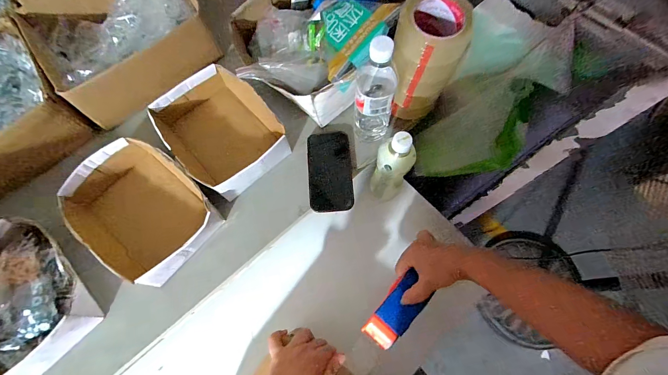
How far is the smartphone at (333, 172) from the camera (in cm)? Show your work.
Edge pixels: (328, 132), (332, 212)
Actual span across the line of sight ≈ 15.7 cm
Apparent span = √((332 − 328)² + (212 − 132)²) = 80 px
Focal length ≈ 290 px
Depth = focal length × actual span / apparent span = 290 × 15.7 / 80 = 56.9 cm
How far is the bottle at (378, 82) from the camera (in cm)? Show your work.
Edge pixels: (379, 35), (373, 141)
Actual span across the line of sight ≈ 18.0 cm
Apparent span = √((379 − 373)² + (141 − 35)²) = 106 px
Depth = focal length × actual span / apparent span = 290 × 18.0 / 106 = 49.2 cm
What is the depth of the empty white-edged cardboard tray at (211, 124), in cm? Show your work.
Edge pixels: (180, 82), (259, 178)
Actual span across the line of sight ≈ 24.9 cm
Apparent span = √((259 − 180)² + (178 − 82)²) = 124 px
Depth = focal length × actual span / apparent span = 290 × 24.9 / 124 = 58.2 cm
